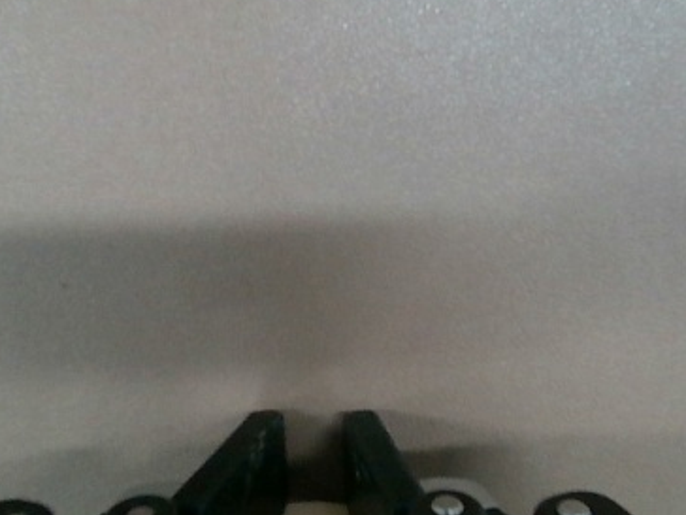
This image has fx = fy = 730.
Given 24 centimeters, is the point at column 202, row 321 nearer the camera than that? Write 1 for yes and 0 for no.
1
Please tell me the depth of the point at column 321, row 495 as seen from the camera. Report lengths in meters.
approx. 0.131 meters
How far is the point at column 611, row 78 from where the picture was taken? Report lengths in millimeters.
approx. 143 millimeters
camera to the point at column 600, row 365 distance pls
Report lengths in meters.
approx. 0.153 meters
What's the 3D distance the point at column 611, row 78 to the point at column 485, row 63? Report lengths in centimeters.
approx. 2.6 centimeters
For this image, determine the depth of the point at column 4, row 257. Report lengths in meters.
approx. 0.155 meters
